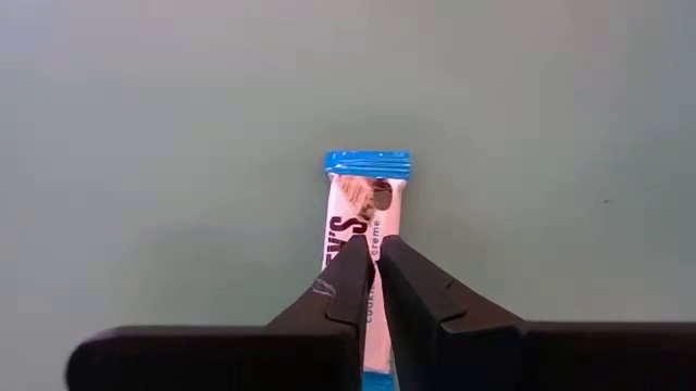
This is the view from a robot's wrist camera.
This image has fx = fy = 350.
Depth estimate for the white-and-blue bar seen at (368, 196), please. 133 millimeters from the camera.
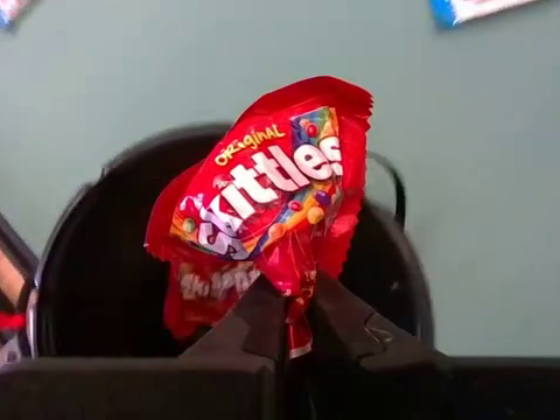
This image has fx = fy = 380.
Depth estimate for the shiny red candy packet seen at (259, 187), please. 89 millimeters from the camera.
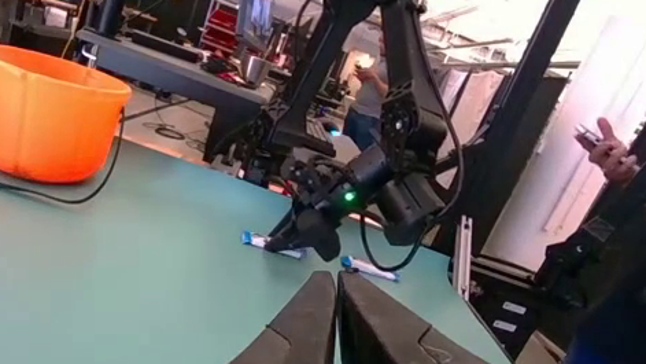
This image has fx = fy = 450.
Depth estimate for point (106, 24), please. 1077 millimeters from the camera.
